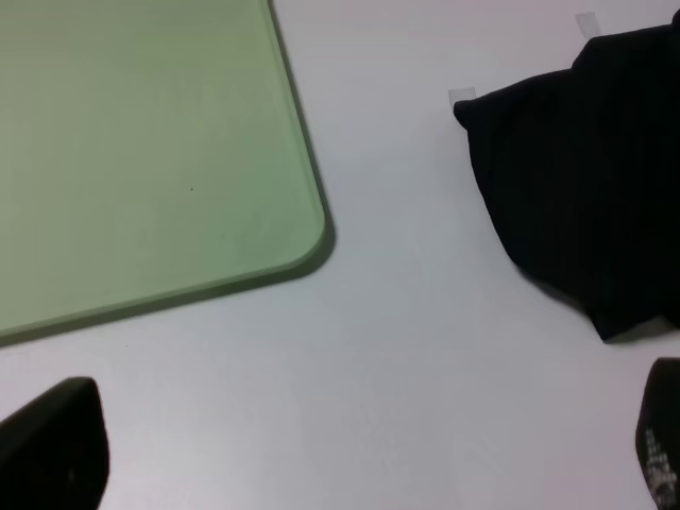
Prompt: The pale green plastic tray at pixel x=139, y=139 from the spot at pixel x=203, y=324, distance in cm? A rough figure will do. Write numbers in words.
Response: Fourteen centimetres

Prompt: Estimate how far the spot at pixel x=614, y=349 lies from the spot at pixel x=592, y=164 in the physical scene. Answer in cm. A rough figure will do. Write numbers in words.
Response: Twelve centimetres

Prompt: Which one's nearer, the pale green plastic tray at pixel x=139, y=139 or the spot at pixel x=595, y=341?
Response: The spot at pixel x=595, y=341

Prompt: distance from camera to the spot at pixel x=614, y=349 in cm? A rough figure will do. Write numbers in words.
Response: Thirty-seven centimetres

Prompt: Report the depth value at the spot at pixel x=483, y=124. Answer in cm. A rough figure will do. Write numbers in words.
Response: Forty-two centimetres

Prompt: Along the viewing direction, how far away is the spot at pixel x=592, y=164 in cm? A rough figure will do. Write numbers in words.
Response: Forty-one centimetres

Prompt: What is the distance between the camera and the spot at pixel x=253, y=53 in cm? A rough figure will do. Write numbers in words.
Response: Forty-eight centimetres

